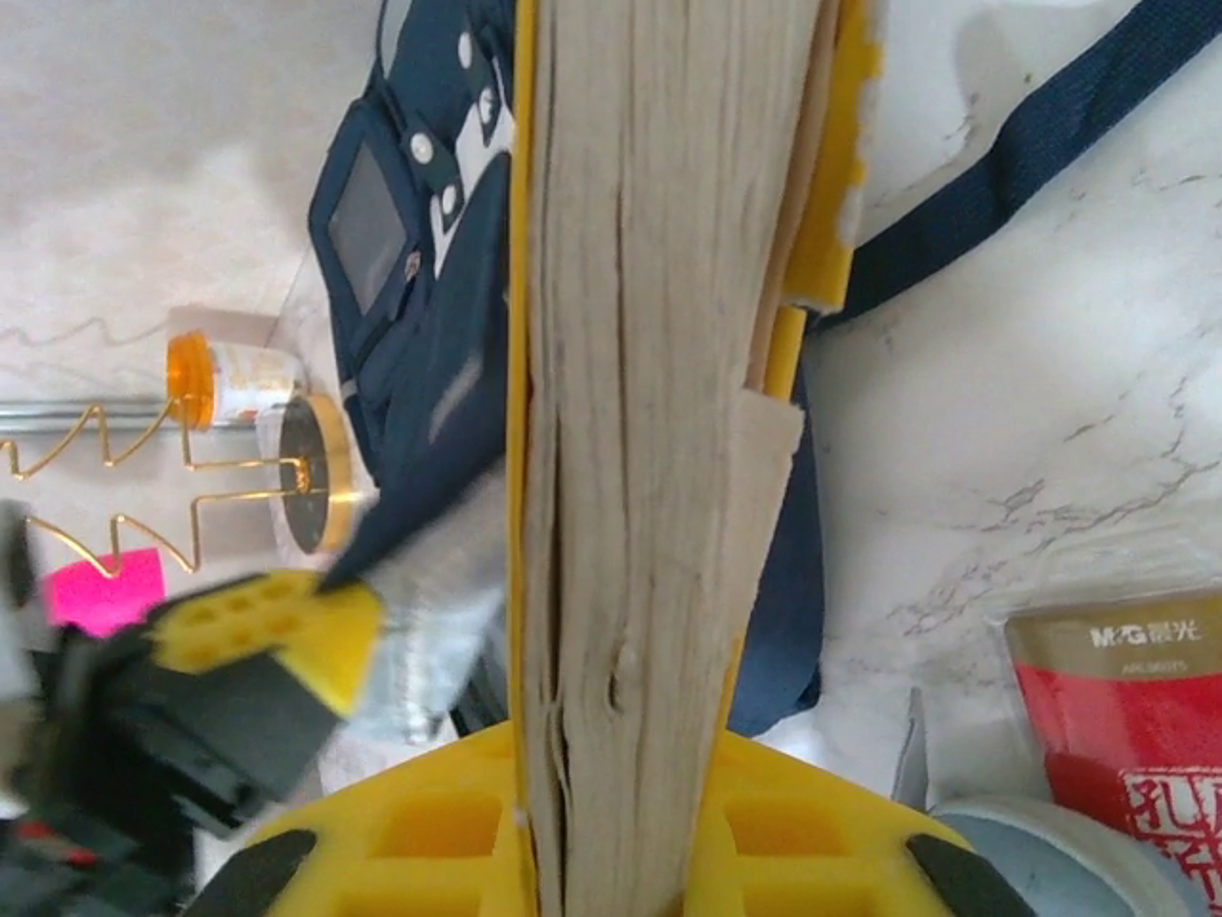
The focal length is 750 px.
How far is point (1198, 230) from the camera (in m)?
0.194
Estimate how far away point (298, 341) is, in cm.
77.0
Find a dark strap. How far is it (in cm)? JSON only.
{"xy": [1058, 123], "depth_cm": 21.1}
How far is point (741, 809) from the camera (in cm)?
7.0
